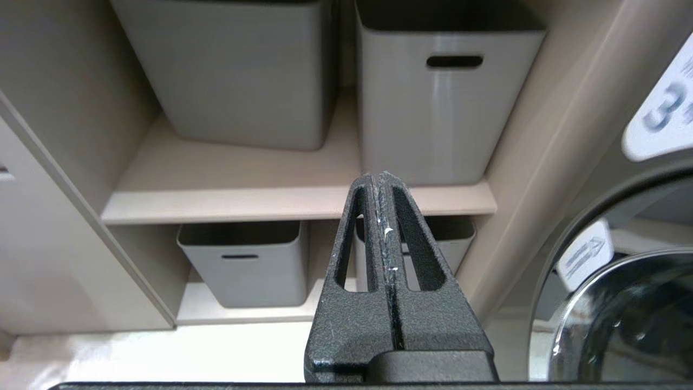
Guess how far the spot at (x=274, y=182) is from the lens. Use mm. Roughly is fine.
683 mm
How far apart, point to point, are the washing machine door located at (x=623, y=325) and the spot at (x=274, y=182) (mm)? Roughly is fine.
574 mm
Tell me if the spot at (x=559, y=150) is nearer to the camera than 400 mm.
no
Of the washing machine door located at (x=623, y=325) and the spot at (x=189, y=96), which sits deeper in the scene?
the spot at (x=189, y=96)
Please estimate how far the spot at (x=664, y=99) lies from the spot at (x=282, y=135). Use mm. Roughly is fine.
580 mm
